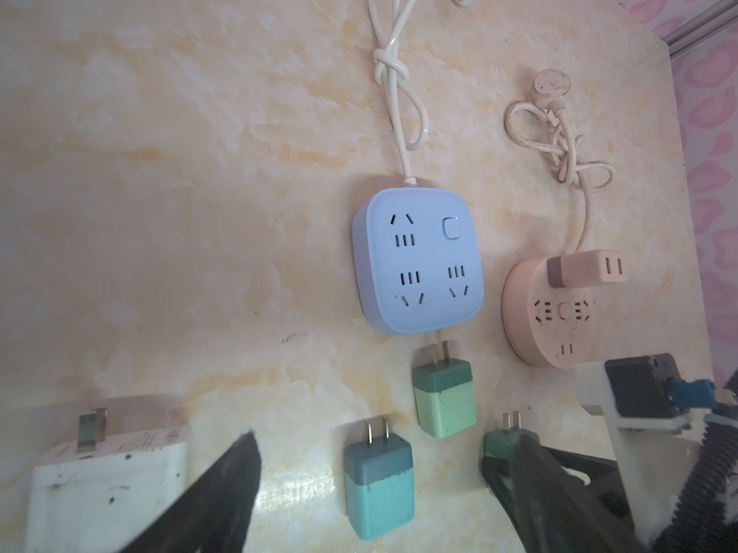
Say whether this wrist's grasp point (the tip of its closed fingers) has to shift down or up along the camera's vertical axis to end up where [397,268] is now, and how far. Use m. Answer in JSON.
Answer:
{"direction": "up", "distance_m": 0.056}

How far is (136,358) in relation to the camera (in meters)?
0.171

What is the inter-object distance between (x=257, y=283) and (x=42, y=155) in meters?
0.119

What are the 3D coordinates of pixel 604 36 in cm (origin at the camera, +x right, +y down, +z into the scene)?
(35.0, -33.3, 44.4)

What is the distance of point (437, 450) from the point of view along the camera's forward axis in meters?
0.243

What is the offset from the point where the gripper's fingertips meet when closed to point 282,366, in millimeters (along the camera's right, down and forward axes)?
(-59, 3, 108)

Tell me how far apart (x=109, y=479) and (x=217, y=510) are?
10.5cm

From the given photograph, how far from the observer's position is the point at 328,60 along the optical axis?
241 millimetres

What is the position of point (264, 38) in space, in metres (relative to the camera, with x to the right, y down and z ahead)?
(-0.073, -0.158, 0.222)

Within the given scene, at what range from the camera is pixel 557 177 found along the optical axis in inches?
13.89

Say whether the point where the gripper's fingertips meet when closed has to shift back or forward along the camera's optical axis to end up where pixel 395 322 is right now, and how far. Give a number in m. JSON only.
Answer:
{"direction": "forward", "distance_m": 0.112}

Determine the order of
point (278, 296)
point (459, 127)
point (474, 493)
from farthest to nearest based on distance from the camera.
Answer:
point (459, 127) > point (474, 493) > point (278, 296)

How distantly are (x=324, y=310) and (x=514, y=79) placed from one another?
12.73 inches

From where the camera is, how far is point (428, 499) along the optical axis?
0.235 metres

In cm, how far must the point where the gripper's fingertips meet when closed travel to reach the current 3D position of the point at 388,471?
12.1

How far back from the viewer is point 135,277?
175 millimetres

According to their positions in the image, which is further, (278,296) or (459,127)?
(459,127)

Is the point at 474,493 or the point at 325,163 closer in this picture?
the point at 325,163

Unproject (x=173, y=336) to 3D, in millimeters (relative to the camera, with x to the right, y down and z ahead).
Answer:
(-109, 32, 179)

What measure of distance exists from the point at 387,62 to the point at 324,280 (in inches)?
6.21

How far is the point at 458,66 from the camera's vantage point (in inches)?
11.89

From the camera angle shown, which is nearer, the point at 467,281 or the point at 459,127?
the point at 467,281

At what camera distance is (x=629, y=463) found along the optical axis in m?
0.171

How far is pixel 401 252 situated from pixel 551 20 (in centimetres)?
40.2

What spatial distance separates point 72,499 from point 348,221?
19.2cm

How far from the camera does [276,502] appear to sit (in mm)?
191

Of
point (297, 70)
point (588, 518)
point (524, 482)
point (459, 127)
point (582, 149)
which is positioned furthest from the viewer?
point (582, 149)
